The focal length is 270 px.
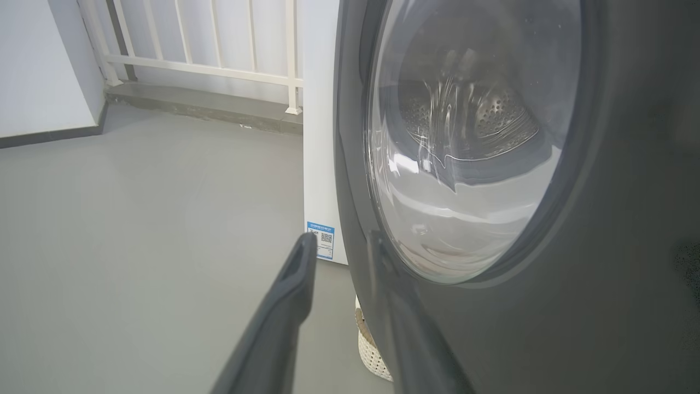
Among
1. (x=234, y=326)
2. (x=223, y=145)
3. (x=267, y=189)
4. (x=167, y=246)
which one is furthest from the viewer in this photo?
(x=223, y=145)

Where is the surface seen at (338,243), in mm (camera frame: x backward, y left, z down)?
(-614, 22, 118)

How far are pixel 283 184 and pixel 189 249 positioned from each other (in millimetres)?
366

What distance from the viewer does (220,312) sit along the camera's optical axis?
549 mm

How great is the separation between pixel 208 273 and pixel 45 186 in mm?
709

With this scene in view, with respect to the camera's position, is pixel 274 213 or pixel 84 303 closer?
pixel 84 303

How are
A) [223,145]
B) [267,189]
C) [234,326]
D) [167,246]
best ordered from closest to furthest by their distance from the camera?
[234,326], [167,246], [267,189], [223,145]

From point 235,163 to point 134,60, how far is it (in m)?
0.881

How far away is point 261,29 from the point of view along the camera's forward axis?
3.730ft

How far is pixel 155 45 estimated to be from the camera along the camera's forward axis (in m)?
1.276

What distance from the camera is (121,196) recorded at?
2.694 feet

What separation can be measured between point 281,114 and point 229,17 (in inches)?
17.74

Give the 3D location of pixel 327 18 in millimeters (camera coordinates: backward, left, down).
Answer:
(-397, 31, -257)

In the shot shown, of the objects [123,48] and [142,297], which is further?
[123,48]

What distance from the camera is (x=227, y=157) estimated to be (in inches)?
42.39

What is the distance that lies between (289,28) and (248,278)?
979mm

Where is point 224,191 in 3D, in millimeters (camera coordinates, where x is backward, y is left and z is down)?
(-883, 404, 1)

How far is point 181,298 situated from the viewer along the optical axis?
0.564 metres

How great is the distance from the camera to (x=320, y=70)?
429 mm

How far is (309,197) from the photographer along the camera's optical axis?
1.871ft

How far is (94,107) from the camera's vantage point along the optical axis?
3.800 feet

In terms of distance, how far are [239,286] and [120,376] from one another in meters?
0.240

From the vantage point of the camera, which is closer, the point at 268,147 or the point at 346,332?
the point at 346,332
